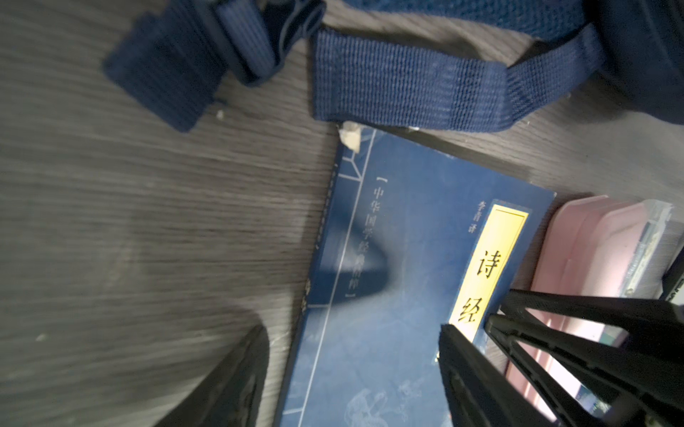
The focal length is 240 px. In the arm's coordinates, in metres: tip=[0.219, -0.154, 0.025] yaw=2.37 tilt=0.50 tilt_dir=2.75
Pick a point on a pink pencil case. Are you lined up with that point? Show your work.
Pink pencil case: pixel (592, 252)
Going straight down, the gripper lands at: (344, 335)
Offset right in the image ~ 0.163 m
Offset up in the image ~ 0.006 m
Image right, in the arm's axes = (cos(yaw), sin(yaw)) = (cos(2.37), sin(2.37)) = (-0.717, 0.697)
Image up, in the arm's axes = (-sin(yaw), cos(yaw)) = (-0.697, -0.717)
Move = offset right * image right + offset up * image up = 0.163 * (-0.717, 0.697) + 0.006 * (-0.697, -0.717) = (-0.121, 0.109) m
Target = tip + move = (0.219, -0.154) + (-0.121, 0.109) = (0.098, -0.045) m
Length of the move = sqrt((-0.121)**2 + 0.109**2) = 0.163 m
Lined up (within 0.02 m)? 0.163 >= 0.02, so no
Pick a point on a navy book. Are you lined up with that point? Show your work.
Navy book: pixel (400, 258)
Going straight down, the gripper lands at: (344, 335)
Offset right in the image ~ 0.025 m
Offset up in the image ~ 0.027 m
Image right, in the arm's axes = (cos(yaw), sin(yaw)) = (cos(2.37), sin(2.37)) = (-0.717, 0.697)
Image up, in the arm's axes = (-sin(yaw), cos(yaw)) = (-0.697, -0.717)
Move = offset right * image right + offset up * image up = 0.025 * (-0.717, 0.697) + 0.027 * (-0.697, -0.717) = (-0.037, -0.002) m
Target = tip + move = (0.219, -0.154) + (-0.037, -0.002) = (0.182, -0.156) m
Length of the move = sqrt((-0.037)**2 + (-0.002)**2) = 0.037 m
Lined up (within 0.02 m)? 0.037 >= 0.02, so no
